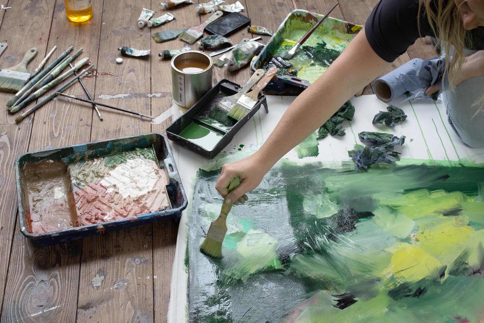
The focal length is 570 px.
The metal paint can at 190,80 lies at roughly 4 feet from the camera.
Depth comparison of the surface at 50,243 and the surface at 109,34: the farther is the surface at 109,34.
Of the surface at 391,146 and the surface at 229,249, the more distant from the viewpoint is the surface at 391,146.
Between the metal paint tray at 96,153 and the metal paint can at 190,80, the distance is 1 foot.
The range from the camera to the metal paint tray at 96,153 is 4 feet.
